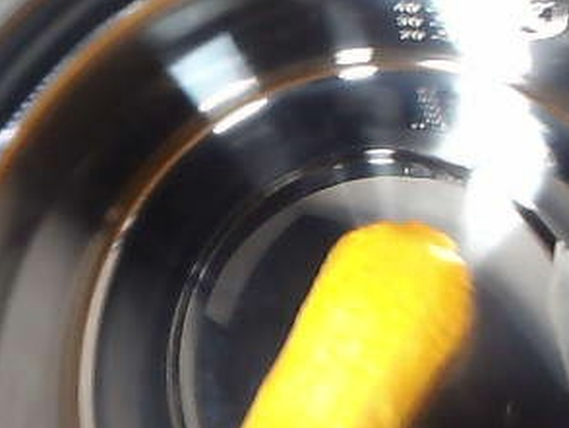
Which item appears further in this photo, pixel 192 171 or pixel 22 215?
pixel 192 171

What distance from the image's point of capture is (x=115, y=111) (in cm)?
25.7

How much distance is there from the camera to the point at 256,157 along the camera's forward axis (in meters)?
0.294

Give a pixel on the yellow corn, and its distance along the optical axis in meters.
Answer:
(343, 394), 0.230 meters

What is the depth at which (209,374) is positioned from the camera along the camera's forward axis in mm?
289

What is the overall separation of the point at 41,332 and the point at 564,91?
0.167 m

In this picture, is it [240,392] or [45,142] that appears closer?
[45,142]

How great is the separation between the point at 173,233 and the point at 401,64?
94mm

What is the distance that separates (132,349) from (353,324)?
0.286 feet

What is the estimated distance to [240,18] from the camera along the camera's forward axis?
0.254 m

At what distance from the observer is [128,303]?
28.8 centimetres

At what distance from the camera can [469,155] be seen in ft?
0.935

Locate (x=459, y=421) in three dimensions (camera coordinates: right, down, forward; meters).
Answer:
(0.051, 0.060, 0.265)

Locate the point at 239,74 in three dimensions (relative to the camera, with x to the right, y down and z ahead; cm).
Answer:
(-1.4, -4.4, 27.3)

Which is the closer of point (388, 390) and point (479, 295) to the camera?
point (388, 390)

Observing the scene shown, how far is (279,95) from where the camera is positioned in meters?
0.284

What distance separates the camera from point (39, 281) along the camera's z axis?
0.259m

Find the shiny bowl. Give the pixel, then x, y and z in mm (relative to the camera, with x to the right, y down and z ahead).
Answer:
[12, 103], at (-74, -30, 234)

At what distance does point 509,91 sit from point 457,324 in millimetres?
74
